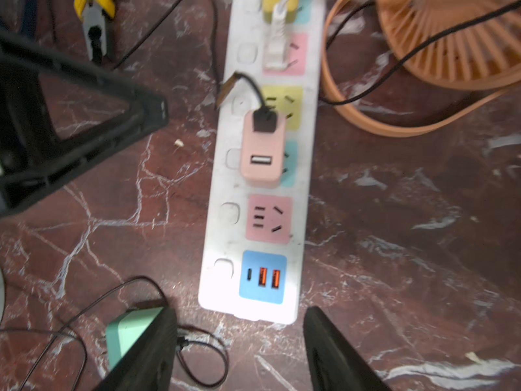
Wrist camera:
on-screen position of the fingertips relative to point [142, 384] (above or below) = Above.
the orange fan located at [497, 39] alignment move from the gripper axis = 16 centimeters to the right, 11 centimeters up.
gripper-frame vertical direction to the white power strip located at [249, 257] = Down.
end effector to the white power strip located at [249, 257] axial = 7 centimeters.
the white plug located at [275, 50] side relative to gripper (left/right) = Right.
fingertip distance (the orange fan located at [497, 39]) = 21 centimeters.
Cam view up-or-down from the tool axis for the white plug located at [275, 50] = Up.
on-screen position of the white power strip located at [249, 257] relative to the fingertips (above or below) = Above.
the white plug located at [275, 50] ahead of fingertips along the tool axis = 14 centimeters.
